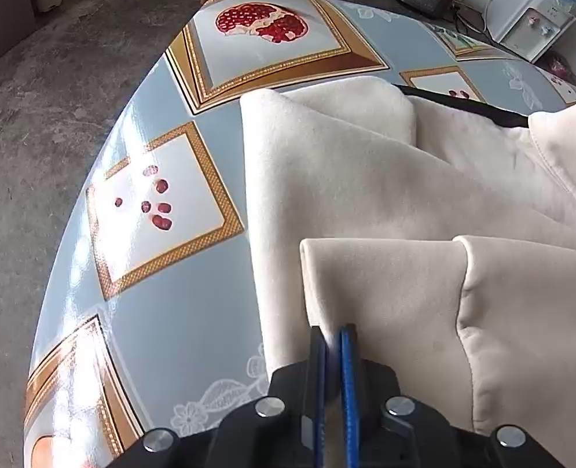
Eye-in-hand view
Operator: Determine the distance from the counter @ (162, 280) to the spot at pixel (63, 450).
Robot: Approx. 9.2 cm
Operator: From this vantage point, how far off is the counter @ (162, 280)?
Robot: Approx. 14.0 cm
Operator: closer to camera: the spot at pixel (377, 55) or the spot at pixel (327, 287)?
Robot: The spot at pixel (327, 287)
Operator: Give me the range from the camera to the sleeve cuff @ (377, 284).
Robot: Approx. 13.5 cm
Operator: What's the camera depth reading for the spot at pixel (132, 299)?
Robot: Approx. 13.7 cm
